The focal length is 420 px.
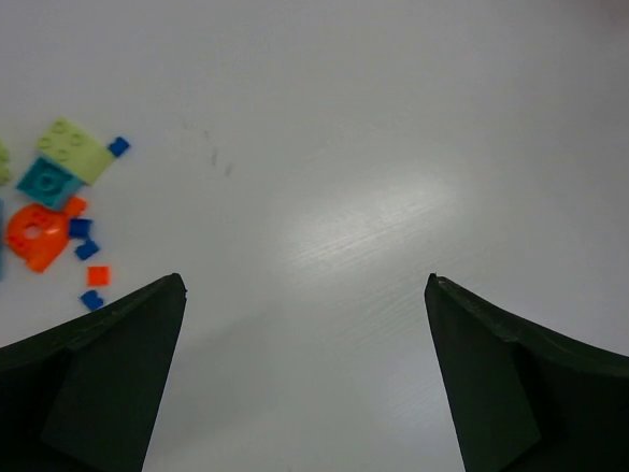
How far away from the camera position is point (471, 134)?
0.416 metres

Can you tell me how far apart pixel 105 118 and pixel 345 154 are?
0.690 feet

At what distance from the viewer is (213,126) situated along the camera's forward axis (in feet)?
1.224

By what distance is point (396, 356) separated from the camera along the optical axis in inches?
14.88

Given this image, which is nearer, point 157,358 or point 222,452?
point 157,358

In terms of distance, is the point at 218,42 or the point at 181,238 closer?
the point at 181,238

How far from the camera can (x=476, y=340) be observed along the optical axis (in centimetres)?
10.1

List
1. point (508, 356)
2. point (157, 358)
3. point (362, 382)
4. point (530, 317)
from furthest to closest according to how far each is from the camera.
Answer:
point (530, 317) > point (362, 382) > point (157, 358) > point (508, 356)

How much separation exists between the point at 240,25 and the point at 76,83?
0.151 metres

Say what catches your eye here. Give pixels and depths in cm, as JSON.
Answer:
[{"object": "table", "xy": [361, 124], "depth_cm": 39.8}, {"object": "loose legos", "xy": [49, 195], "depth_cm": 32.9}]

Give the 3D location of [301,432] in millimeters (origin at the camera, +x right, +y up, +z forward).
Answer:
(-11, -167, 357)

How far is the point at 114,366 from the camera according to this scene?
0.332ft

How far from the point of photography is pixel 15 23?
13.93 inches

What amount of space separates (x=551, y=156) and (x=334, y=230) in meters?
0.245

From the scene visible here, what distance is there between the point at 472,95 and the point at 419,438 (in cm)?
33.4

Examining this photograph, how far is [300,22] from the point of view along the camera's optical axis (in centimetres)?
39.8

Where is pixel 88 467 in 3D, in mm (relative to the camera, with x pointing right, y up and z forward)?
(-48, -50, 91)

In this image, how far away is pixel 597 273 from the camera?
1.390ft
